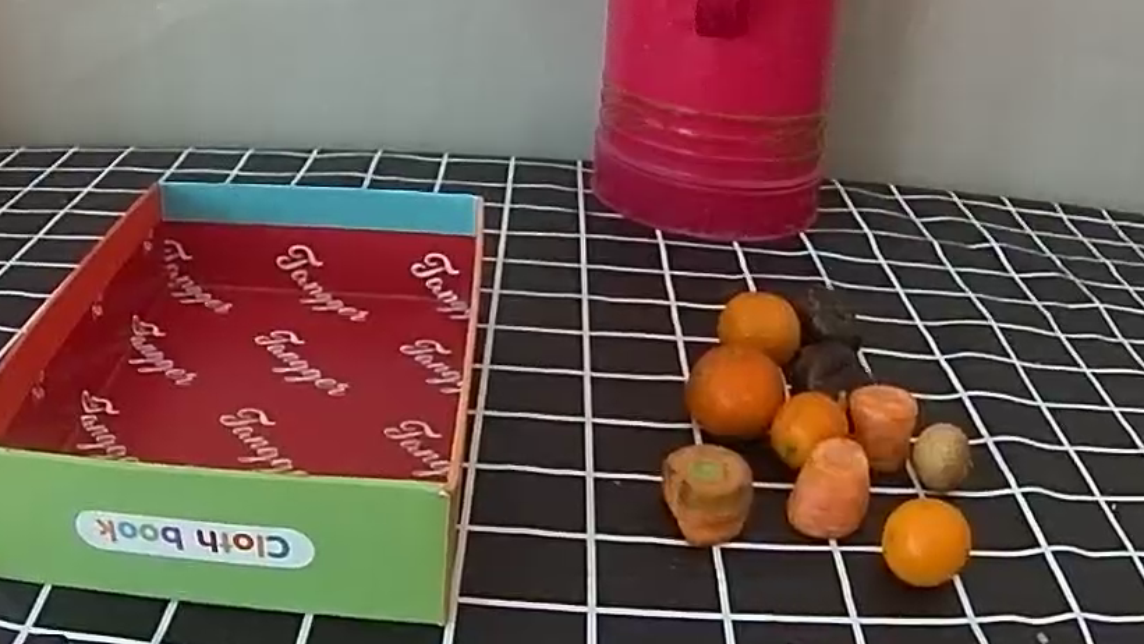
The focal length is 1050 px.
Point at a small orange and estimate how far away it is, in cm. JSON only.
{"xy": [930, 541], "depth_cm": 32.7}
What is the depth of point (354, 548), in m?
0.307
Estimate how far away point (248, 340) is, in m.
0.473
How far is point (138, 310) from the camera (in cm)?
47.6
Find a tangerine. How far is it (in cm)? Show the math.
Position in the image: (760, 321)
Endpoints: (722, 308), (801, 339)
Apparent size = sqrt((801 - 722)^2 + (339 - 308)^2) = 85 px
True size: about 3.9 cm
Depth = focal length * true size / apparent size = 1050 * 3.9 / 85 = 48.2 cm
